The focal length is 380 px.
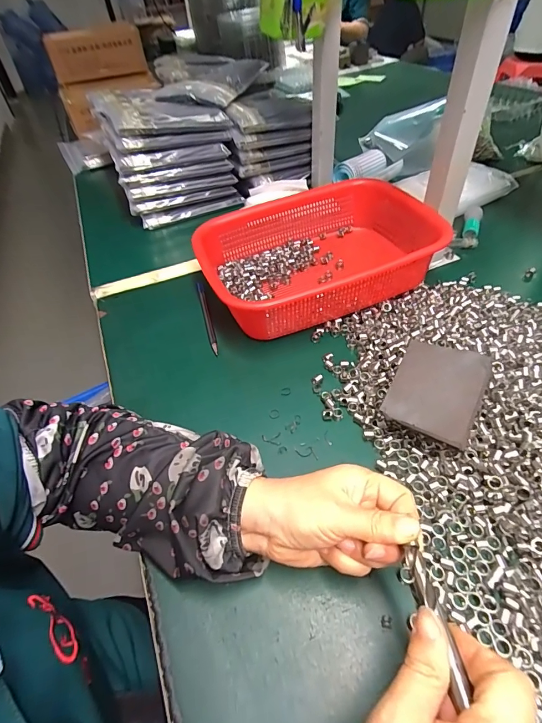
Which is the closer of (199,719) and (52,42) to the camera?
(199,719)

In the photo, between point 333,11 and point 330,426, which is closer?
point 330,426

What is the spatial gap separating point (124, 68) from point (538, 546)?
5.199ft

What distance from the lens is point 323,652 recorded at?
24.9 centimetres

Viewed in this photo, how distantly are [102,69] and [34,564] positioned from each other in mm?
1526

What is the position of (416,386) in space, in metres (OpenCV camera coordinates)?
(0.124, 0.021, 0.324)

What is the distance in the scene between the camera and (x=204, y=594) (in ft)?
0.913

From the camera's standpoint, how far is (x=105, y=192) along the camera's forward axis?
0.987 m

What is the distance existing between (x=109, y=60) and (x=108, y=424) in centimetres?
139.2

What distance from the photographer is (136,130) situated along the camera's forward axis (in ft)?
1.985

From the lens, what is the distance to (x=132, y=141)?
60.7cm

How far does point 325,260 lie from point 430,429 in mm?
301

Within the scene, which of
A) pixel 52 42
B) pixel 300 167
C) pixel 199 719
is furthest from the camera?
pixel 52 42

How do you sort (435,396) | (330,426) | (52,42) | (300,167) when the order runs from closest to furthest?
(435,396) < (330,426) < (300,167) < (52,42)

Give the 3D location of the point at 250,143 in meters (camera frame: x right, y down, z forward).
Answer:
(-0.035, -0.371, 0.649)

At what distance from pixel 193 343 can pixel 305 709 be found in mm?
351

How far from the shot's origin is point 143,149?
2.035 ft

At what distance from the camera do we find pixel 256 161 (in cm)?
67.6

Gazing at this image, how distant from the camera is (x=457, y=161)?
16.89 inches

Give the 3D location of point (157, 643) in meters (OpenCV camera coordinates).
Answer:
(-0.077, 0.191, 0.257)

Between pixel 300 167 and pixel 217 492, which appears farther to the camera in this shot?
pixel 300 167

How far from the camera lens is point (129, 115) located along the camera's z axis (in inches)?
23.98

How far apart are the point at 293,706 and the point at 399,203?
0.540 m
